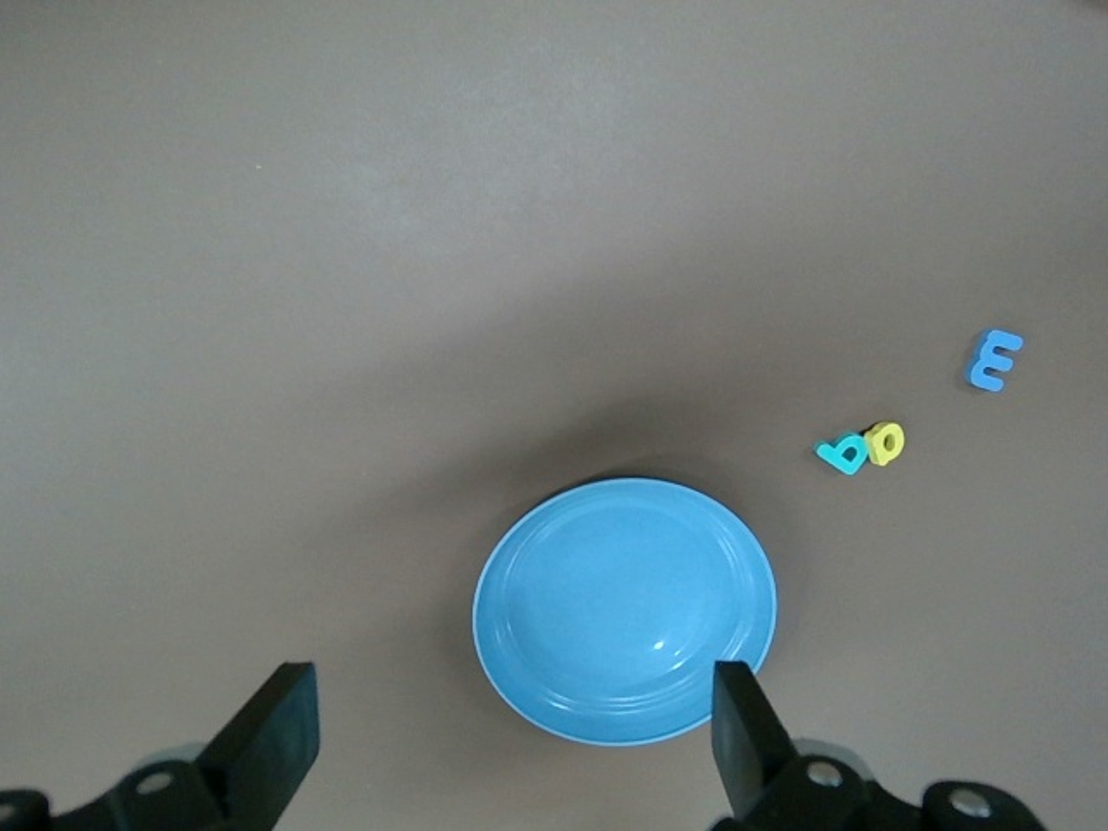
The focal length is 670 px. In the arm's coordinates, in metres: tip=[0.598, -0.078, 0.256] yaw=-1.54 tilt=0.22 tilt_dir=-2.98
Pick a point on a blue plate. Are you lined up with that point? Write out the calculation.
Blue plate: at (629, 584)
Going straight down, the gripper lands at: (529, 396)
Error right in the image ≈ 0.062 m
Error up in the image ≈ -0.130 m
Image right, in the arm's axes = (cos(yaw), sin(yaw)) = (cos(-1.54), sin(-1.54)) = (0.031, -1.000)
Image up, in the arm's axes = (-sin(yaw), cos(yaw)) = (1.000, 0.031)
Move = error right * image right + error up * image up = 0.062 * (0.031, -1.000) + (-0.130) * (1.000, 0.031) = (-0.128, -0.066) m
Target = tip + move = (0.598, -0.078) + (-0.128, -0.066) = (0.470, -0.144) m
Distance to move = sqrt((-0.128)^2 + (-0.066)^2) = 0.144 m
Lined up (within 0.02 m)? 0.144 >= 0.02, so no
